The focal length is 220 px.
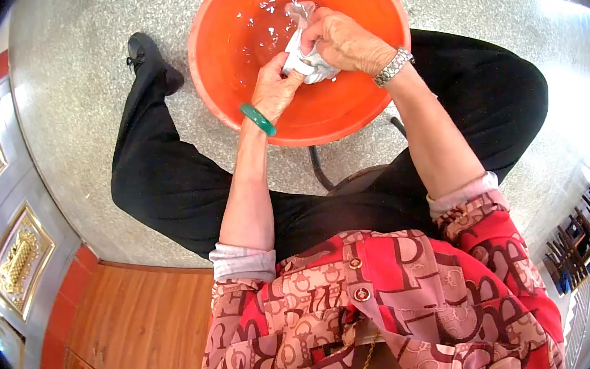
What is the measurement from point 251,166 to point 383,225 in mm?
192

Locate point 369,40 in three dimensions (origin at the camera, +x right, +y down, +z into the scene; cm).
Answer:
(7.8, -15.3, 19.1)

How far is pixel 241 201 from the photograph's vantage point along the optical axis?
279 mm

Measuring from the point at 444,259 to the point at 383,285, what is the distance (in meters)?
0.062

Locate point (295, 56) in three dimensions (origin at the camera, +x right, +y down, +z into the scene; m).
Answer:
(0.000, -0.177, 0.272)

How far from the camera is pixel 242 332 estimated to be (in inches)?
6.12

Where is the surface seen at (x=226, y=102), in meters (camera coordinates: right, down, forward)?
(-0.125, -0.149, 0.375)

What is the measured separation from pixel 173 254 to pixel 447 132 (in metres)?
1.164

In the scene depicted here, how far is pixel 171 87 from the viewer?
451 millimetres

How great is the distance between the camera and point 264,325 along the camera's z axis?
17.1 centimetres

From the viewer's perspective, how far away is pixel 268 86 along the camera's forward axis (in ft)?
0.884

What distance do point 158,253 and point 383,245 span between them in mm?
1125

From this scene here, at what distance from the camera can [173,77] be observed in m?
0.466

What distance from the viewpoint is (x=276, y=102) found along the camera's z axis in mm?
275

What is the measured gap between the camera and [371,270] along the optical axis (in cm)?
17.0

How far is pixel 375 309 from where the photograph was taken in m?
0.139

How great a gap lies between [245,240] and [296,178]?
17.96 inches
